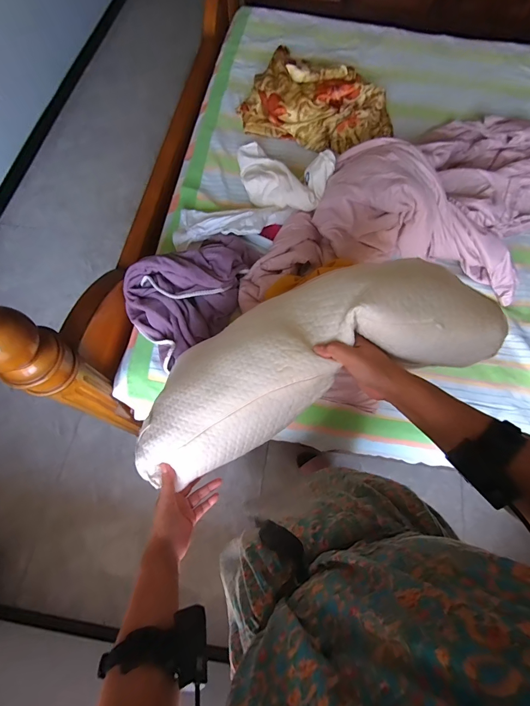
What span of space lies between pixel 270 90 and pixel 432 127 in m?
0.619

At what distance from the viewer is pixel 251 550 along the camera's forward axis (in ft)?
1.501

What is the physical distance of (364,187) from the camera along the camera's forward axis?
808 millimetres

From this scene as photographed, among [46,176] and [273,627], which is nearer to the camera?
[273,627]

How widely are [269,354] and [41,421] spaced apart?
4.211 feet

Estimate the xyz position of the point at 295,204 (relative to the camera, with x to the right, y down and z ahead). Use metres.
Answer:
(0.087, -0.428, 0.976)

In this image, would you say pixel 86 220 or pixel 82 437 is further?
pixel 86 220

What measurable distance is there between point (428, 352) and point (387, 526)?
219 mm

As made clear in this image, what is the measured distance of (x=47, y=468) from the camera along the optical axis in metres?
1.321

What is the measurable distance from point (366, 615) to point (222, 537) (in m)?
1.158

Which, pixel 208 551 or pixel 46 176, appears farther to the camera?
pixel 46 176

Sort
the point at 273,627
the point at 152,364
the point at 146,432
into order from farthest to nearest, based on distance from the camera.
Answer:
1. the point at 152,364
2. the point at 146,432
3. the point at 273,627

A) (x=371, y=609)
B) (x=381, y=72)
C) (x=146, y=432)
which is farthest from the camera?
(x=381, y=72)

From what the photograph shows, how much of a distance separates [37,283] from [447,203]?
174.7 cm

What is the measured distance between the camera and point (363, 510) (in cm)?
44.9

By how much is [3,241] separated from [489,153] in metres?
2.190

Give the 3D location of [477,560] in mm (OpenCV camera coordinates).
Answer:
(168, 164, 268)

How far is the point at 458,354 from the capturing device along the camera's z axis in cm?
41.2

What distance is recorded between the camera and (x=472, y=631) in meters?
0.211

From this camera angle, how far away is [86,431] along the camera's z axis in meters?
1.355

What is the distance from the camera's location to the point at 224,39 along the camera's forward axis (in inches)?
54.89

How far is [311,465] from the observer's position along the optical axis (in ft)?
4.410

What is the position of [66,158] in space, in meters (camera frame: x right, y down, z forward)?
(-1.126, -1.107, 1.925)
